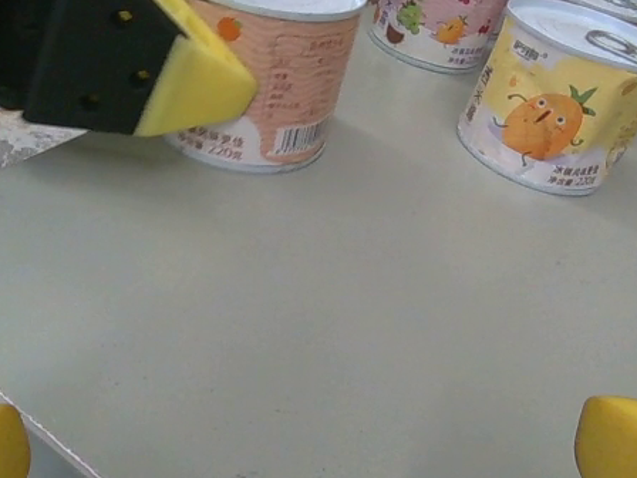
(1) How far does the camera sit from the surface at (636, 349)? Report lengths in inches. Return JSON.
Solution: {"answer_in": 7.3}
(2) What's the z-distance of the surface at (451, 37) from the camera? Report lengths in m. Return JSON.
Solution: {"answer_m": 0.314}
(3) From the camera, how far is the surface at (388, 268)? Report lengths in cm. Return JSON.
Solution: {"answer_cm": 18.7}
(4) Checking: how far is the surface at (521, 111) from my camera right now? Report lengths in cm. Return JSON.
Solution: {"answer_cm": 23.7}
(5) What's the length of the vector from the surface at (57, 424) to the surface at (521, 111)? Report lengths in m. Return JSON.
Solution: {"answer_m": 0.208}
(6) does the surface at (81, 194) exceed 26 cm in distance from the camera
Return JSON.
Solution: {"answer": false}
